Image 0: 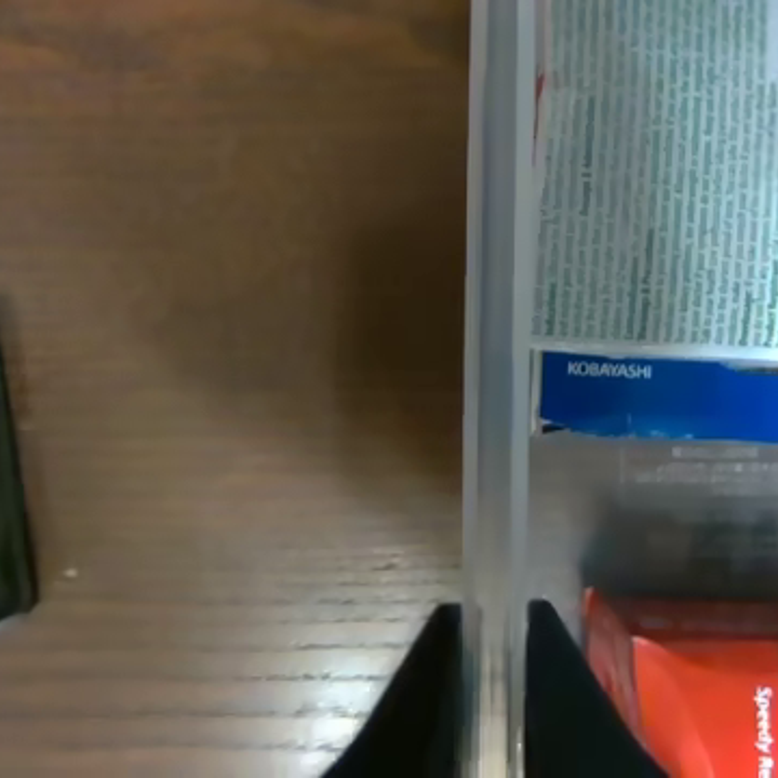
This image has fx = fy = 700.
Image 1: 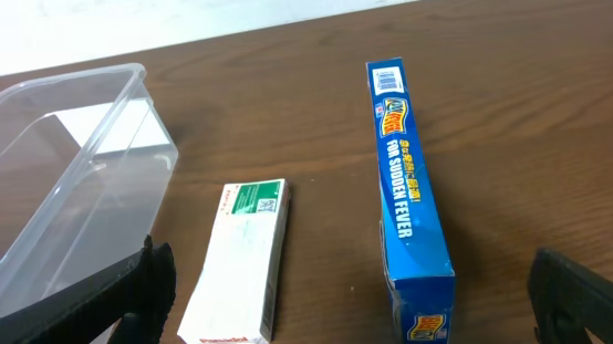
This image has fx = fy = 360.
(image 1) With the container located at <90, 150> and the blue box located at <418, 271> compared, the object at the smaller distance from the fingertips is the blue box.
